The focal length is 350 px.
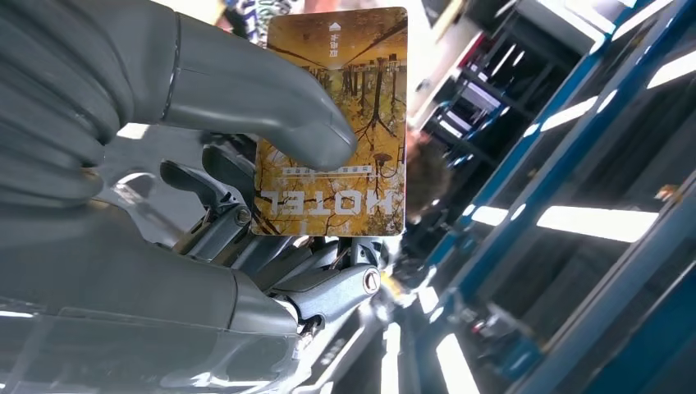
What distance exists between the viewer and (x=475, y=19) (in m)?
2.676

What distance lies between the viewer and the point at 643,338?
157.4 centimetres

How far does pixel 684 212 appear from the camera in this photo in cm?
176.7

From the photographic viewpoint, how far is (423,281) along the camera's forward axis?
76.21 inches

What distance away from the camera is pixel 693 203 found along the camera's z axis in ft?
5.772

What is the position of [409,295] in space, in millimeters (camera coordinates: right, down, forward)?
(341, 506, 1915)

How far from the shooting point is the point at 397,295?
1.914m

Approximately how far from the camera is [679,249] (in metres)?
1.776

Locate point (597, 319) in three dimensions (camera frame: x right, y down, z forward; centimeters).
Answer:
(131.1, 61.7, 182.8)

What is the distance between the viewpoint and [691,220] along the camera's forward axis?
1760 millimetres

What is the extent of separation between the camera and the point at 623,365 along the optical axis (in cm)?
160.0
